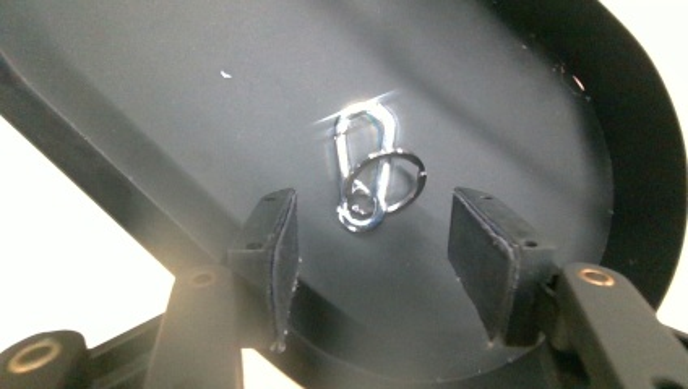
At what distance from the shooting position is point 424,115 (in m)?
0.139

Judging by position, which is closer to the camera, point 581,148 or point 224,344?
point 224,344

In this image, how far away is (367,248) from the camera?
0.452 ft

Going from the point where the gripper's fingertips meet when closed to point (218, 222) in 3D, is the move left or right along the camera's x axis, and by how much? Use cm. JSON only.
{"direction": "left", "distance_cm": 5.8}

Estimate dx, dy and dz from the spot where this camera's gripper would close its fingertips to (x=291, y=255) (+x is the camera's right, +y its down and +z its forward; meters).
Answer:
(-0.022, 0.009, -0.022)

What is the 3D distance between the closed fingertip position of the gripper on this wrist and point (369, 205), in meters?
0.026

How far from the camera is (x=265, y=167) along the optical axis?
5.43 inches

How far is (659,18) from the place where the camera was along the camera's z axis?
13.9cm

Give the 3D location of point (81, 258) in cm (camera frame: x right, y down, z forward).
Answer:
(-10.3, 2.5, 13.8)

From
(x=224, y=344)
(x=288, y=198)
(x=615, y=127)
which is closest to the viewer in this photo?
(x=224, y=344)

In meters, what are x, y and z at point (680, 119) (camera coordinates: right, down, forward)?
(0.108, -0.024, 0.113)

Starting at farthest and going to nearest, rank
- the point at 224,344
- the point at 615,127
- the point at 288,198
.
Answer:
1. the point at 615,127
2. the point at 288,198
3. the point at 224,344

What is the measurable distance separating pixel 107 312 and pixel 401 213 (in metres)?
0.122

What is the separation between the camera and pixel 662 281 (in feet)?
0.370

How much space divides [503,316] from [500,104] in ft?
0.303

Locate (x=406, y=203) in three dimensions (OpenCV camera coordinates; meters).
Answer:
(0.025, 0.004, 0.138)

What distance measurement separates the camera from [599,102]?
0.445 feet

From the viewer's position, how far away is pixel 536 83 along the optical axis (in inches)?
5.48

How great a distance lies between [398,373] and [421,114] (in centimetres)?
10.2

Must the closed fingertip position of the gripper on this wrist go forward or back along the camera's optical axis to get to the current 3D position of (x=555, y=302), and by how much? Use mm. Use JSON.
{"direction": "back", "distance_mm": 45}

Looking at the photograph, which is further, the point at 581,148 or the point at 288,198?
the point at 581,148

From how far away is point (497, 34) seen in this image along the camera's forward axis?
5.48 inches

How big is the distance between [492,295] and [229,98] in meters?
0.115

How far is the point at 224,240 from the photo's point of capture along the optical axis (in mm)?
137

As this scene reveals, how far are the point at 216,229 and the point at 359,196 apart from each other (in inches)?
2.24

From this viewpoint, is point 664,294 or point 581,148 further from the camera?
point 581,148
